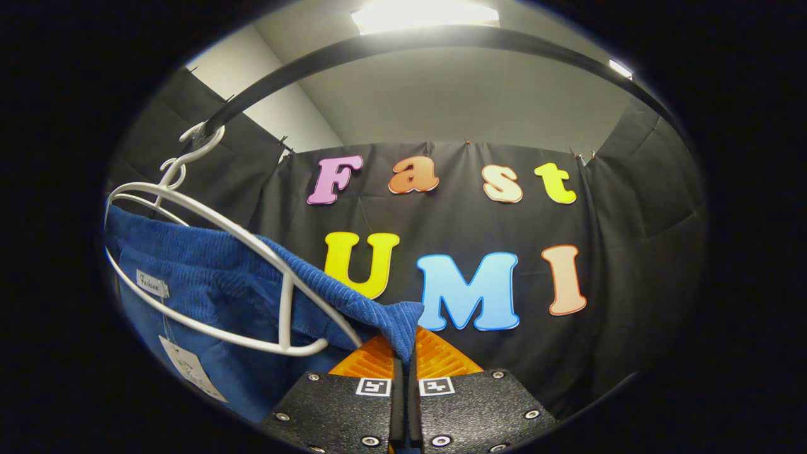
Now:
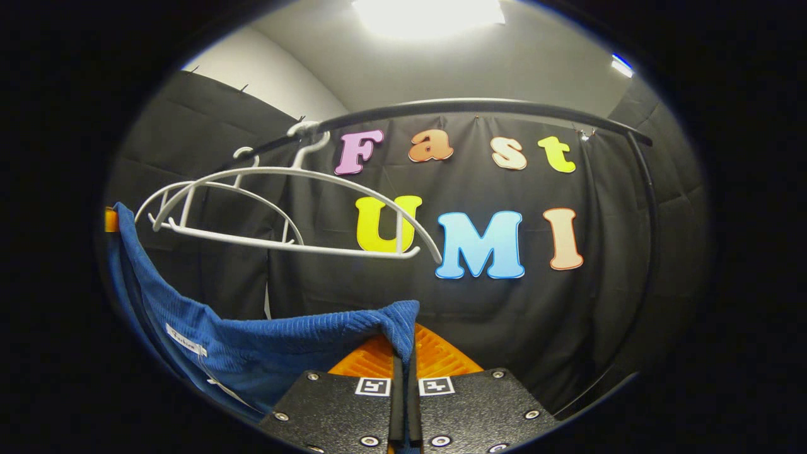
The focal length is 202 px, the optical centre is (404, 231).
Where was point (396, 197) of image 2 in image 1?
[370, 233]
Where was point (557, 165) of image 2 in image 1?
[556, 196]
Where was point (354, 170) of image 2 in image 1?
[327, 200]
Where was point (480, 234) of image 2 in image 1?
[467, 281]
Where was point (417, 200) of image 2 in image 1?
[394, 239]
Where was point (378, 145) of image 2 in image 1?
[356, 172]
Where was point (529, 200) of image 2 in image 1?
[525, 238]
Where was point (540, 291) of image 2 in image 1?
[536, 339]
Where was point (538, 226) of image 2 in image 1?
[535, 268]
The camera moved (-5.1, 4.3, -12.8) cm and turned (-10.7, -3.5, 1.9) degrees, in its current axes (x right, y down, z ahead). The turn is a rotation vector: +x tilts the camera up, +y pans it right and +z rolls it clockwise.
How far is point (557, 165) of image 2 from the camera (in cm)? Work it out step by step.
Same point in image 1: (556, 196)
Lens distortion: too large to triangulate
Depth by eye ≈ 74.1 cm
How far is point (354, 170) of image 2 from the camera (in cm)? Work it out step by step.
Same point in image 1: (327, 200)
Lens distortion: too large to triangulate
Depth by eye ≈ 99.5 cm
